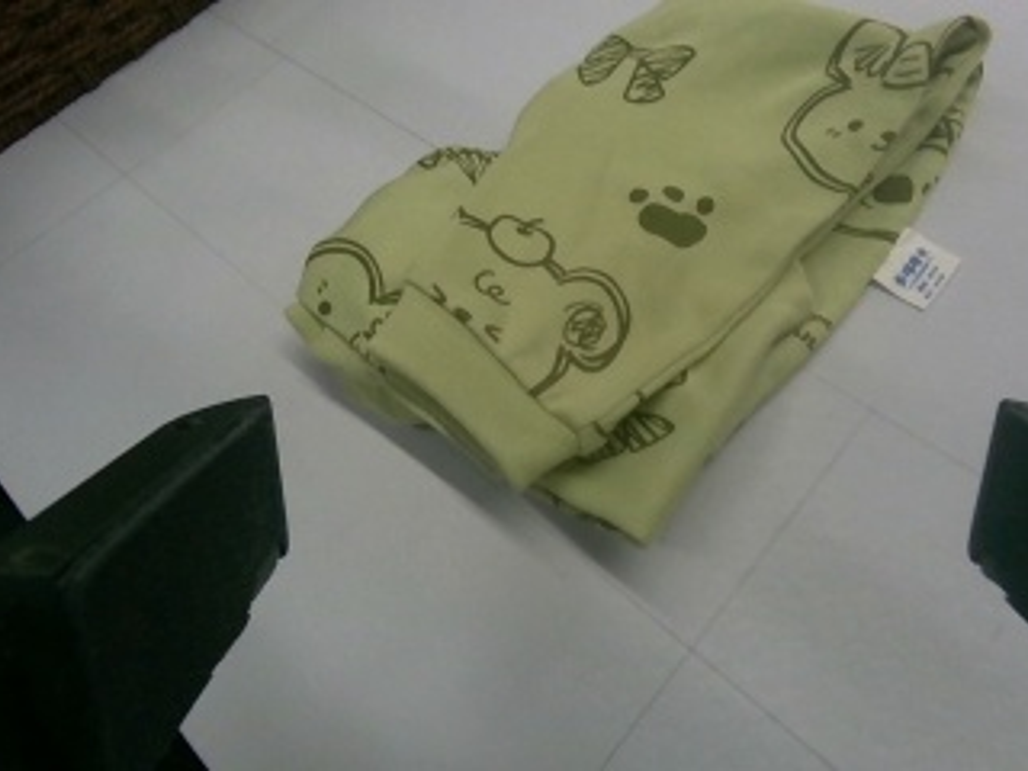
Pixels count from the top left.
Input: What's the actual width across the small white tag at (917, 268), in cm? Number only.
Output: 2
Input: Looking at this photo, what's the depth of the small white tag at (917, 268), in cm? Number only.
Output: 23
